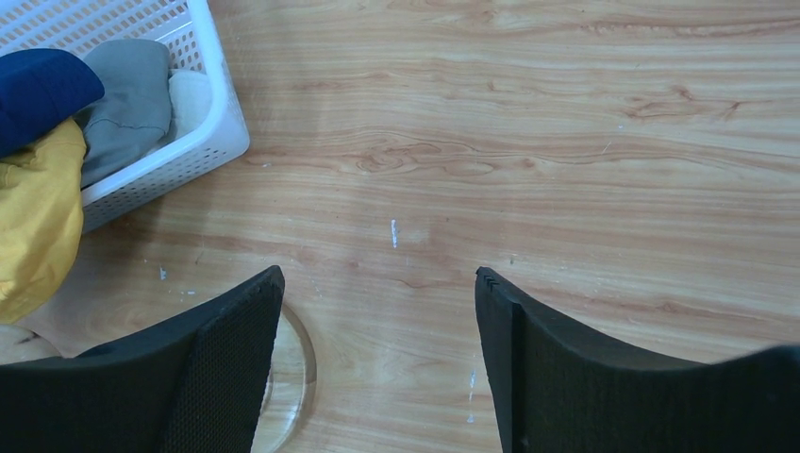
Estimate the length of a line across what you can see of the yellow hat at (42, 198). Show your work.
True span ~ 13.4 cm
Edges: (42, 137), (42, 303)
Apparent span = 303 - 137 = 166 px
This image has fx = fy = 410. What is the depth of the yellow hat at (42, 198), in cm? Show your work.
Depth = focal length * true span / apparent span = 410 * 13.4 / 166 = 33.1 cm
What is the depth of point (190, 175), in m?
0.41
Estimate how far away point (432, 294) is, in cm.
35.9
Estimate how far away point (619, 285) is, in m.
0.33
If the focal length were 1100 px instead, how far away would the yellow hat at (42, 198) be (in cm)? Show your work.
Depth = focal length * true span / apparent span = 1100 * 13.4 / 166 = 88.8 cm
